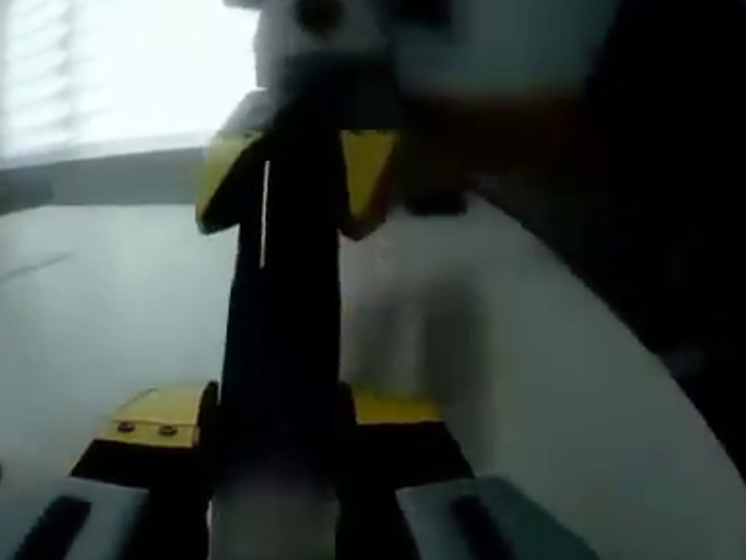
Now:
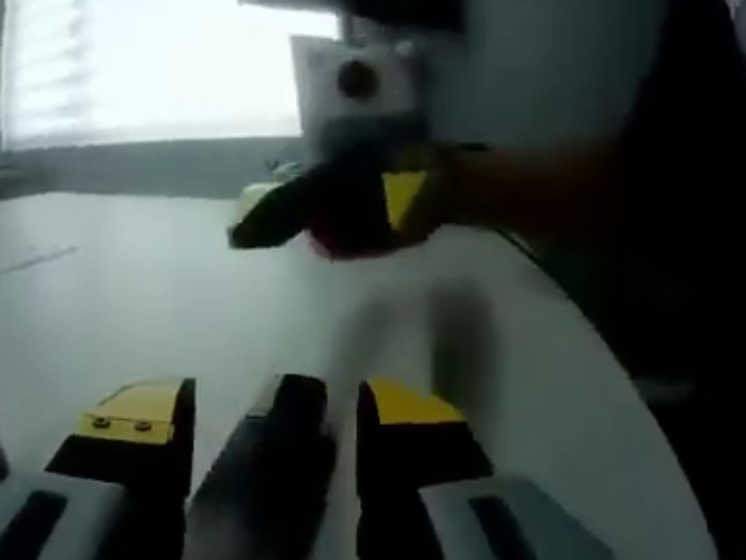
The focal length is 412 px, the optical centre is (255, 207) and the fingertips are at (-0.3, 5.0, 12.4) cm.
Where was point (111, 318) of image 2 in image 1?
[108, 318]
